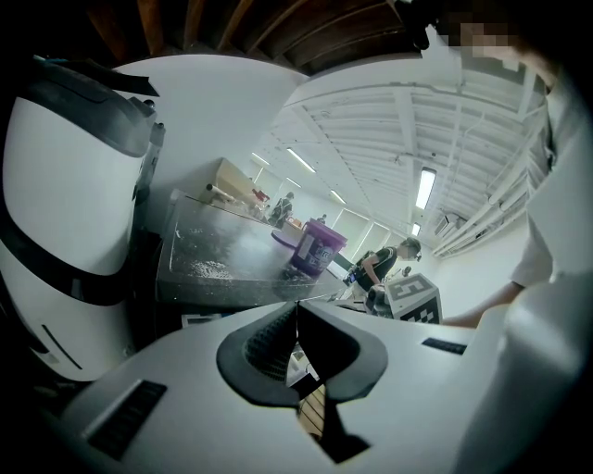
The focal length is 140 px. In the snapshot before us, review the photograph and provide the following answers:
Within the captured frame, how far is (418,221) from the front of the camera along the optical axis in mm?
3119

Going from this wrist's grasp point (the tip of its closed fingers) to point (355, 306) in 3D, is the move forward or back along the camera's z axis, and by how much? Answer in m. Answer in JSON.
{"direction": "forward", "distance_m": 0.090}

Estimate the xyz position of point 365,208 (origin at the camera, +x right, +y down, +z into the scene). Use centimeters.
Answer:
(220.3, -81.3, 415.5)

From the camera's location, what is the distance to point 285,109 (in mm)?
1850

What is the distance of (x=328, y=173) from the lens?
13.661 ft

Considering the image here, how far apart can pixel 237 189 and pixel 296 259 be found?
1.164 m

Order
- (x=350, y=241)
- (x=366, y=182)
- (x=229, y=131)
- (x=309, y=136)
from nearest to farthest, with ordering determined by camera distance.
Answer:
(x=229, y=131)
(x=309, y=136)
(x=366, y=182)
(x=350, y=241)

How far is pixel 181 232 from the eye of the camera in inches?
10.24

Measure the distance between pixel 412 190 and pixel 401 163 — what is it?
3.089ft

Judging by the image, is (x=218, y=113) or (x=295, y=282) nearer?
(x=295, y=282)

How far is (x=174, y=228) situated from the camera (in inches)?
10.16

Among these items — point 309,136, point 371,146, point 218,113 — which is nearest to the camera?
point 218,113

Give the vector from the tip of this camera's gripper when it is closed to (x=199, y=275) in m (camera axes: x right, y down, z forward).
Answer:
(-0.164, 0.014, 0.087)

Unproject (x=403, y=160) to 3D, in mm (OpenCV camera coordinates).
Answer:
(1525, -1050, 1571)

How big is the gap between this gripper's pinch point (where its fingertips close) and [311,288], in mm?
287

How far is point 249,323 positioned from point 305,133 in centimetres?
350.0

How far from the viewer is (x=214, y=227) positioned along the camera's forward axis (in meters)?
0.390

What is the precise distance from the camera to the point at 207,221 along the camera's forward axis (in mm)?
393

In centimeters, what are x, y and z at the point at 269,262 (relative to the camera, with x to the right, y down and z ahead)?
(-7.6, 8.0, 38.7)

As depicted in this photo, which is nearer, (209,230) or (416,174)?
(209,230)

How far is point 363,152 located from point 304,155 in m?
1.999

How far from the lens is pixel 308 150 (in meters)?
3.454

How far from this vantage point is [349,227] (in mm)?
4365

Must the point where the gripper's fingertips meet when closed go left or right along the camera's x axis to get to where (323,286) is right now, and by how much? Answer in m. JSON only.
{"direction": "right", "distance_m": 0.080}

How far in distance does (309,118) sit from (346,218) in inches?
125.11

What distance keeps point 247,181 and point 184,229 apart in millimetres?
1353

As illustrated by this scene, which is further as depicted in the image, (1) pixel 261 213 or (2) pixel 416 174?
(2) pixel 416 174
